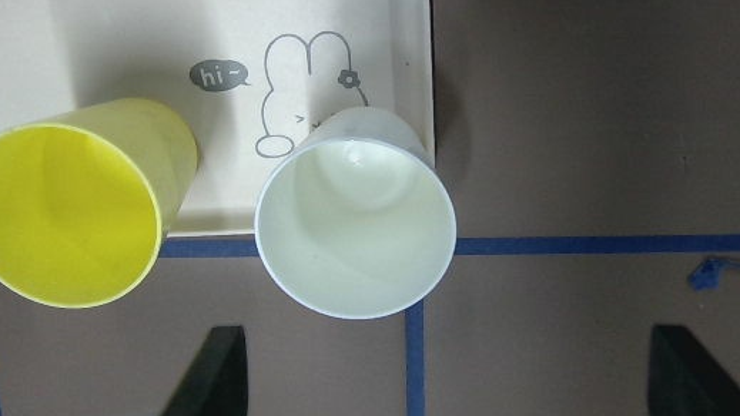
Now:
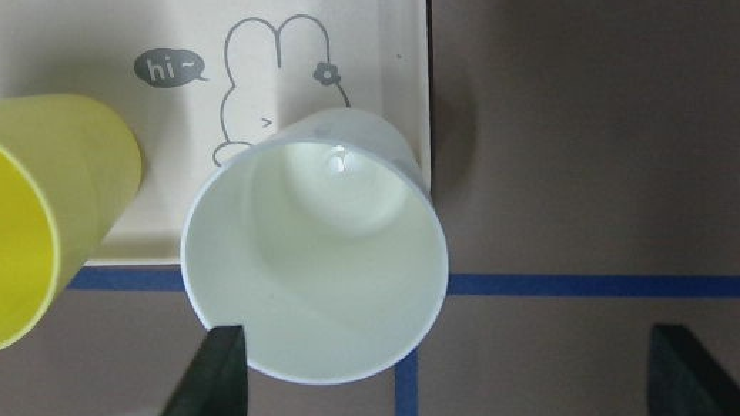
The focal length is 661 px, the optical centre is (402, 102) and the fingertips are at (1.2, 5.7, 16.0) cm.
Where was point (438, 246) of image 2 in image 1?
[447, 214]
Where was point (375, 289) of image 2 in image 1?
[396, 250]
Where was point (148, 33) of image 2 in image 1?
[201, 47]
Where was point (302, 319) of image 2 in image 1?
[339, 273]
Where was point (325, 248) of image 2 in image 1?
[356, 218]
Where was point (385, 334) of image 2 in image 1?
[407, 282]
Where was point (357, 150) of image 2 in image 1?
[378, 142]
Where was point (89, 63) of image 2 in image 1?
[152, 72]
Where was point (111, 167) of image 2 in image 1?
[182, 157]
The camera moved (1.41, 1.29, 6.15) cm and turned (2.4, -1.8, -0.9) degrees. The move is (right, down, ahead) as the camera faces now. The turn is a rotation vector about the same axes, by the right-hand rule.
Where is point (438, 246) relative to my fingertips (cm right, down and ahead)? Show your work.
Same point in image 1: (447, 214)
Lens distortion: small
Corrected for the turn = (447, 214) rotated by (-2.4, 1.8, 0.9) degrees = (466, 244)
Shift in x = 466 − 438 = 28 px
Pixels from centre = 466 − 402 = 64 px
Depth = (focal length × move right − pixels from centre × move ahead) ÷ shift = (661 × 1.41 − 64 × 6.15) ÷ 28 = (932.01 − 393.6) ÷ 28 = 538.41 ÷ 28 = 19.2 cm
Right of the camera = (x − centre x) × depth ÷ focal length = (438 − 402) × 19.2 ÷ 661 = 1.0 cm
Down from the camera = (y − centre y) × depth ÷ focal length = (246 − 102) × 19.2 ÷ 661 = 4.2 cm
From the fingertips = (right, down, depth) − fingertips = (1.0, 4.2, 19.2) − (1.2, 5.7, 16.0) = (-0.2, -1.5, 3.2) cm
Would closing now pinch that exact spot? no
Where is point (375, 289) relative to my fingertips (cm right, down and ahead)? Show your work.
Same point in image 1: (396, 250)
Lens distortion: small
Corrected for the turn = (396, 250) rotated by (-2.4, 1.8, 0.9) degrees = (414, 279)
Shift in x = 414 − 375 = 39 px
Pixels from centre = 414 − 402 = 12 px
Depth = (focal length × move right − pixels from centre × move ahead) ÷ shift = (661 × 1.41 − 12 × 6.15) ÷ 39 = (932.01 − 73.8) ÷ 39 = 858.21 ÷ 39 = 22.0 cm
Right of the camera = (x − centre x) × depth ÷ focal length = (375 − 402) × 22.0 ÷ 661 = -0.9 cm
Down from the camera = (y − centre y) × depth ÷ focal length = (289 − 102) × 22.0 ÷ 661 = 6.2 cm
From the fingertips = (right, down, depth) − fingertips = (-0.9, 6.2, 22.0) − (1.2, 5.7, 16.0) = (-2.1, 0.5, 6.0) cm
Would closing now pinch that exact spot? no
